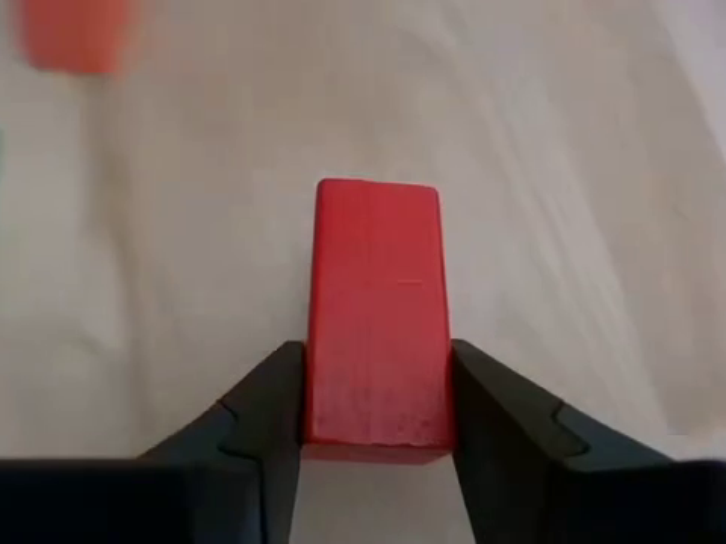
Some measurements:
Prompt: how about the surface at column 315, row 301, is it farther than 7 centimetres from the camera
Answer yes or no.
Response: yes

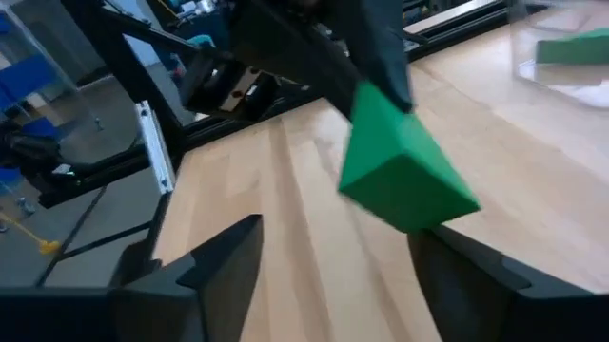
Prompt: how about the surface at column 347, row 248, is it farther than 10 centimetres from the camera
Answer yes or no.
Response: yes

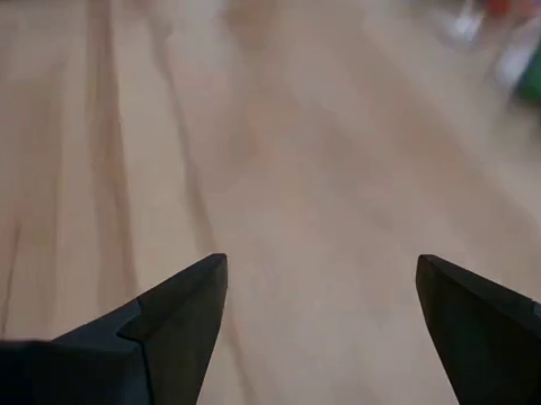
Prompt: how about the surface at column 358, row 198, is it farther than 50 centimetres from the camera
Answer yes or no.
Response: no

